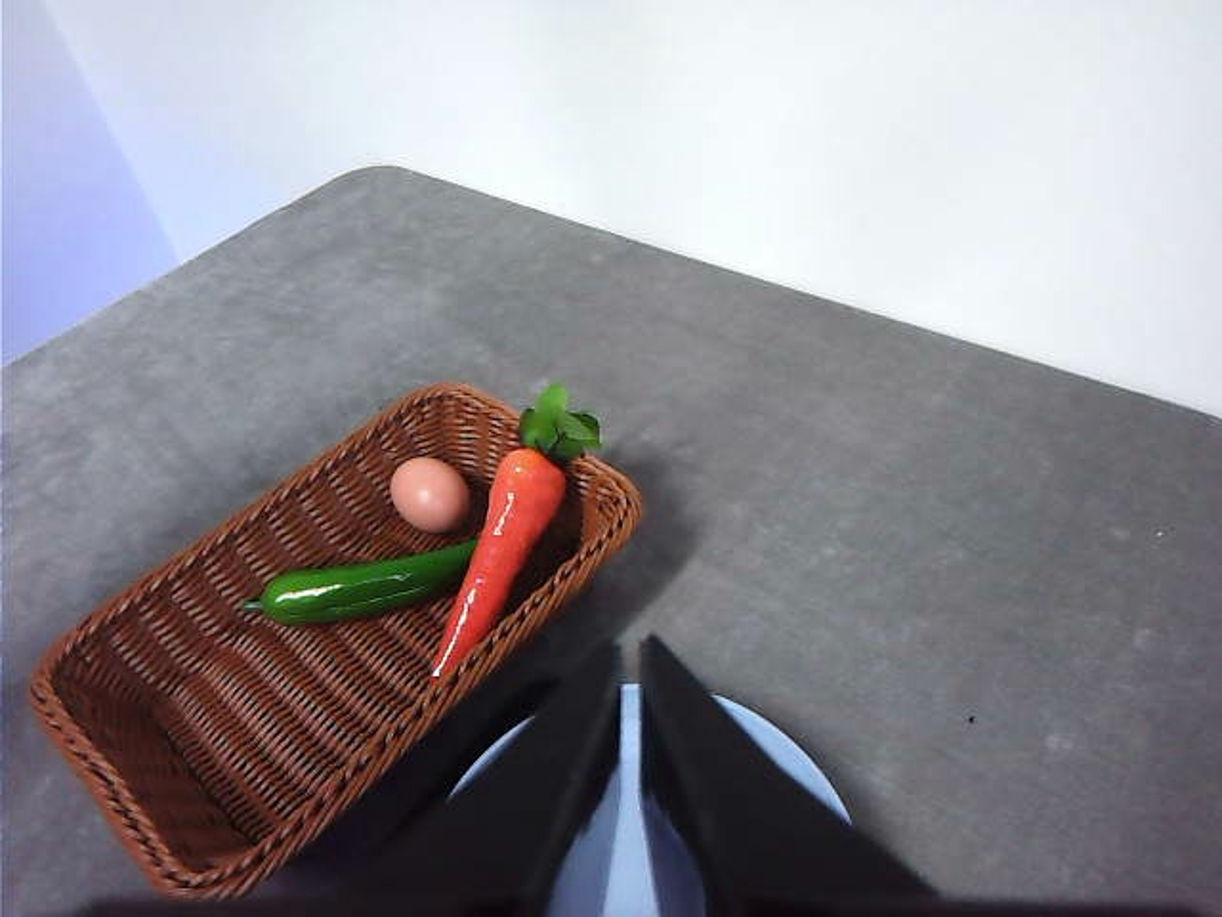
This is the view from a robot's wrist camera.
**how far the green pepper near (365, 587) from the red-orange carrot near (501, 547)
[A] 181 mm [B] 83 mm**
B

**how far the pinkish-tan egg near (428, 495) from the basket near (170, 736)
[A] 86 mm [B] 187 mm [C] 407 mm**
B

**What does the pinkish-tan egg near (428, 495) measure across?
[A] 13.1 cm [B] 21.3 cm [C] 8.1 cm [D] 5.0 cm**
D

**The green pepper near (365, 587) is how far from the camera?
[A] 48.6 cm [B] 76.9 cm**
A

